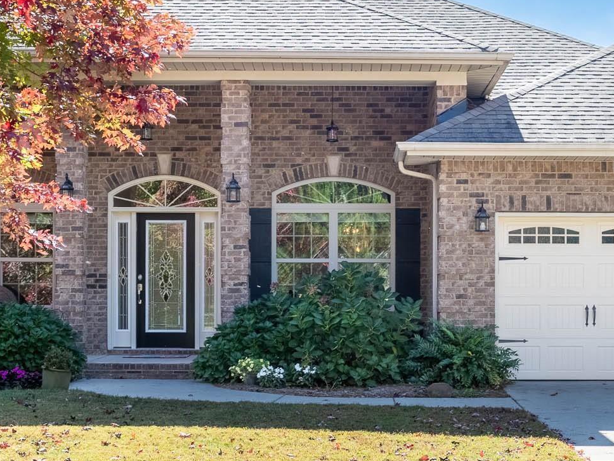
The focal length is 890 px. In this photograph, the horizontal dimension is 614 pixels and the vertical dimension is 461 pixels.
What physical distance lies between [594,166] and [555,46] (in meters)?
4.67

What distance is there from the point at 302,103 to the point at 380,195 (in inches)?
70.5

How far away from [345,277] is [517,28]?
6901mm

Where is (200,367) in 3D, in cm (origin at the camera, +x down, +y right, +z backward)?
(171, -132, -1141)

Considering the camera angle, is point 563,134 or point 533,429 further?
point 563,134

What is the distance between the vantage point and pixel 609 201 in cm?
1126

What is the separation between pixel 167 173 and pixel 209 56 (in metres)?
2.44

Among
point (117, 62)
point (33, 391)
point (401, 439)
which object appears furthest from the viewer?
point (33, 391)

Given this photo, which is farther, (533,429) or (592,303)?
(592,303)

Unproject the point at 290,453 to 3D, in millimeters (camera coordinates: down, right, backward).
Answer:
(1792, -121, -7278)

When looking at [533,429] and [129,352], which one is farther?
[129,352]

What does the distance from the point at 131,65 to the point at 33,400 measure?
5294 mm

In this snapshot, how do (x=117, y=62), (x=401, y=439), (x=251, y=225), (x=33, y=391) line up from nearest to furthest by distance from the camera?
(x=117, y=62) → (x=401, y=439) → (x=33, y=391) → (x=251, y=225)

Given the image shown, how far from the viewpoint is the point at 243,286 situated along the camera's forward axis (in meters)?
12.0

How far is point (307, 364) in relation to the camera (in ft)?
35.5

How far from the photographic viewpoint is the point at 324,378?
10.7 meters

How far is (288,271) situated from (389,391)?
327cm

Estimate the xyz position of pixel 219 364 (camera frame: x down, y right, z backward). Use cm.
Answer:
(165, -107, -1123)

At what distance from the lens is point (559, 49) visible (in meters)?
15.1

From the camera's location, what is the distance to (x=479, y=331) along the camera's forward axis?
10.8 meters

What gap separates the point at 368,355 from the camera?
1082 cm

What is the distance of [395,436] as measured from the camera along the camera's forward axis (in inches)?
314

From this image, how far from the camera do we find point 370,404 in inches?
383
